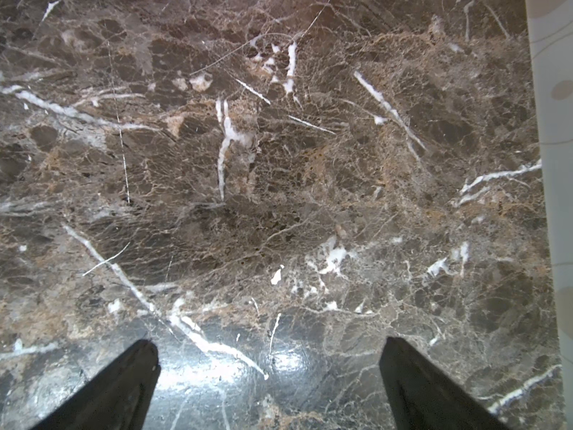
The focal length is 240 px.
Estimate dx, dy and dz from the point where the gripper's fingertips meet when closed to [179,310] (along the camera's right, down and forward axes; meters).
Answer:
(-0.070, 0.013, 0.071)

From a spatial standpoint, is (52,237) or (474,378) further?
(474,378)

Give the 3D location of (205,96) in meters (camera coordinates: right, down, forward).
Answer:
(-0.061, -0.083, 0.176)

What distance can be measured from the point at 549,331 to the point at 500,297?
58mm

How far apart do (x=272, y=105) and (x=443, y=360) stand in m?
0.24

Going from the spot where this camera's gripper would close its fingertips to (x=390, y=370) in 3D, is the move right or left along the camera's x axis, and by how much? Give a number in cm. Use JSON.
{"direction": "right", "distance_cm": 4.5}

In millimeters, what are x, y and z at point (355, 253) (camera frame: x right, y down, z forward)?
(54, 29, 196)

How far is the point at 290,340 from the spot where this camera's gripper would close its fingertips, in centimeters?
9.5

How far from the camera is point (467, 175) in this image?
0.22m

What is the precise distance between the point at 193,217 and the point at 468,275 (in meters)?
0.23

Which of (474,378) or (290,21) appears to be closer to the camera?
(290,21)

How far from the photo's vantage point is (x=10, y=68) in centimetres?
14.9

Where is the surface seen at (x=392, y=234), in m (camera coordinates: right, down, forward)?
(0.086, 0.015, 0.204)

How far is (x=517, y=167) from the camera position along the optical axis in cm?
23.3

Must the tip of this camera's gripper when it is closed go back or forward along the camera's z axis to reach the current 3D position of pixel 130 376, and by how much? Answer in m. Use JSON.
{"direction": "back", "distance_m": 0.019}

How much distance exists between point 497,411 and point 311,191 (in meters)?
0.24

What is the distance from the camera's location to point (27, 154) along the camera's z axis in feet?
0.49

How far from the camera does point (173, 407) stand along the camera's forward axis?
16.3 centimetres

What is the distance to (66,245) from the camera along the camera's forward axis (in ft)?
0.50

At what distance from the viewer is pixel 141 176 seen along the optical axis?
16.4 cm

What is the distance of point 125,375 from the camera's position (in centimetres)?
7.3

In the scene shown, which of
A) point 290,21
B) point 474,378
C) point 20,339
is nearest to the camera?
point 20,339

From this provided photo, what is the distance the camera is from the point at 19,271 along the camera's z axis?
0.477ft

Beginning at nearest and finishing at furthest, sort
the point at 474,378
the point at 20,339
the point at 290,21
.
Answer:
the point at 20,339, the point at 290,21, the point at 474,378

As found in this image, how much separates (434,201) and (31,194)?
30.2 cm

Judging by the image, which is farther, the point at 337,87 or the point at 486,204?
the point at 486,204

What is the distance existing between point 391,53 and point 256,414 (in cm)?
28.9
